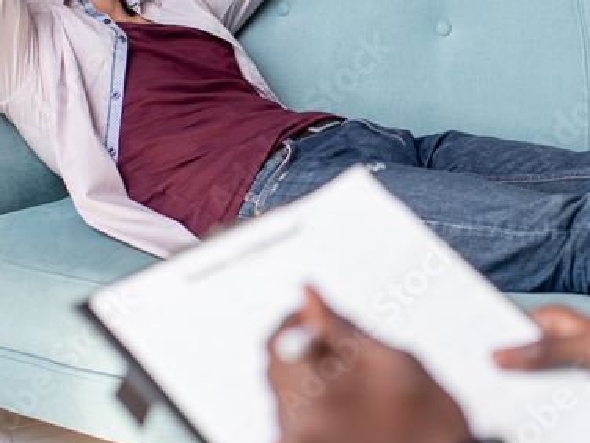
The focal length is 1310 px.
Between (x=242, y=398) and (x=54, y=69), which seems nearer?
(x=242, y=398)

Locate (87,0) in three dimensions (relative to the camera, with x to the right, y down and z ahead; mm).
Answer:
(-337, -360, 2165)

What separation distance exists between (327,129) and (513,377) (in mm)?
1246

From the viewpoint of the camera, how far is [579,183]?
1.86m

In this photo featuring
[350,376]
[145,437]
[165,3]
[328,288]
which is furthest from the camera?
[165,3]

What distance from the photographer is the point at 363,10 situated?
2.20 m

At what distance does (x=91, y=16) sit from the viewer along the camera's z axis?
2.15m

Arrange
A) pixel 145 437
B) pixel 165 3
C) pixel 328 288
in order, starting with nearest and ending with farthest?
pixel 328 288 → pixel 145 437 → pixel 165 3

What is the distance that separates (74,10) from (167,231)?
0.45 metres

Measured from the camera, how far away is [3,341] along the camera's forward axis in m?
1.93

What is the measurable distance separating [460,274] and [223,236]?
0.52 ft

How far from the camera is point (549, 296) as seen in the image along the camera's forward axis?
5.63 feet

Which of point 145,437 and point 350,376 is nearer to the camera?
point 350,376

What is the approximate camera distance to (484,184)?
1824 mm

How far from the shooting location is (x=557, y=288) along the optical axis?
1.74 m

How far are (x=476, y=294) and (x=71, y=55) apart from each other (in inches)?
51.5

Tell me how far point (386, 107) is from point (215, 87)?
0.29 meters

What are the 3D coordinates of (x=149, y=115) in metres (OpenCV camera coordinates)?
(-0.22, -0.17, 2.07)

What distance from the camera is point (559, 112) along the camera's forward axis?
80.3 inches

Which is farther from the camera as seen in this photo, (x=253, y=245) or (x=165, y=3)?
(x=165, y=3)

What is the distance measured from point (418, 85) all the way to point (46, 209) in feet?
2.05

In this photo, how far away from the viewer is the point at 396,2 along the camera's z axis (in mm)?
2167

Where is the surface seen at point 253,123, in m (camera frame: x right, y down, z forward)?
(-0.06, -0.15, 2.03)
